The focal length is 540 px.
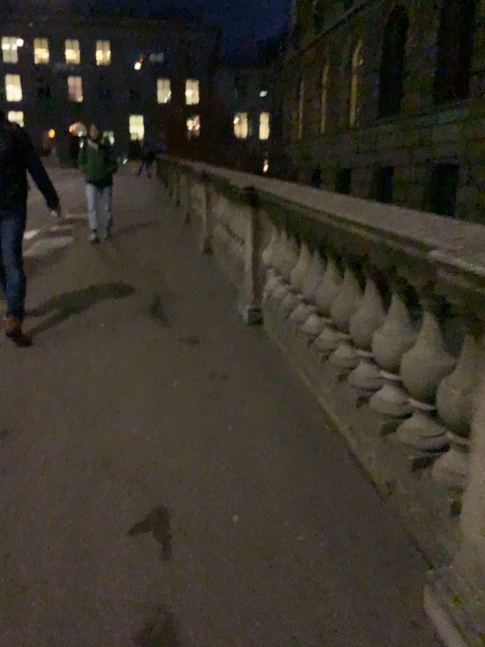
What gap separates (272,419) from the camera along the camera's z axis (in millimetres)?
2750

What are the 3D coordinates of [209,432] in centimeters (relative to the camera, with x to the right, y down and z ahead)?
(-16, 57, 267)

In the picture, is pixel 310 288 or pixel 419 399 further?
pixel 310 288

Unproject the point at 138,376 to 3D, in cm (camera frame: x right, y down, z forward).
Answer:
(-63, 37, 334)

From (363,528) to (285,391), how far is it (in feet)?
3.89

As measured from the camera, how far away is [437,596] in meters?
1.54

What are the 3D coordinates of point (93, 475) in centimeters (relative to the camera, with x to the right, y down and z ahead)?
(-64, 69, 234)

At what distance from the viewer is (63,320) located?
4.53 meters

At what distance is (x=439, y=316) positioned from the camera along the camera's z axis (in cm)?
174

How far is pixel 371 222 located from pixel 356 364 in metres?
0.81

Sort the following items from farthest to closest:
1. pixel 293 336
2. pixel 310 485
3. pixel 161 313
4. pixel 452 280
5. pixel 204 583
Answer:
pixel 161 313, pixel 293 336, pixel 310 485, pixel 204 583, pixel 452 280

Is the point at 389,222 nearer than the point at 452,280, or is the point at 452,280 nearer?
the point at 452,280

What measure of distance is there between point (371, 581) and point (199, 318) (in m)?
2.94

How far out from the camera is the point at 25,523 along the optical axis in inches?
81.0

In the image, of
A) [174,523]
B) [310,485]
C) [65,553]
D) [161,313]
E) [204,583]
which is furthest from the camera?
[161,313]

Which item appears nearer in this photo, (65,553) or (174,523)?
(65,553)

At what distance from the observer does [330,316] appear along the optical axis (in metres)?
2.83

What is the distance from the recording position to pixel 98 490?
2236 millimetres

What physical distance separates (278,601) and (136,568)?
49 cm

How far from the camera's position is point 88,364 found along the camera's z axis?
357 centimetres

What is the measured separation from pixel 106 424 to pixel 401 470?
1.51m

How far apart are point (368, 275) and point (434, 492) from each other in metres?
0.98

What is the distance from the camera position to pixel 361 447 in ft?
7.55
